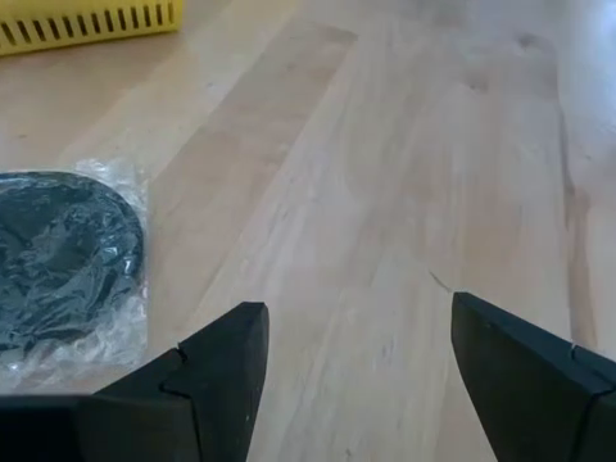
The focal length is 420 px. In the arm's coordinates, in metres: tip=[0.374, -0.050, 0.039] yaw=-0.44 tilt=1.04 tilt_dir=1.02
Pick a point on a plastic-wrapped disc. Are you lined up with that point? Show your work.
Plastic-wrapped disc: at (26, 239)
Going straight down, the gripper lands at: (324, 374)
Gap right in the image ≈ -0.114 m
Gap up in the image ≈ 0.041 m
Image right, in the arm's axes = (cos(yaw), sin(yaw)) = (cos(-0.44), sin(-0.44)) = (0.905, -0.426)
Image up, in the arm's axes = (-sin(yaw), cos(yaw)) = (0.426, 0.905)
Move = gap right × image right + gap up × image up = -0.114 × (0.905, -0.426) + 0.041 × (0.426, 0.905) = (-0.086, 0.086) m
Target = tip + move = (0.374, -0.050) + (-0.086, 0.086) = (0.288, 0.036) m
Distance to move = √((-0.086)² + 0.086²) = 0.122 m
Lined up (within 0.02 m)? 0.122 ≥ 0.02, so no
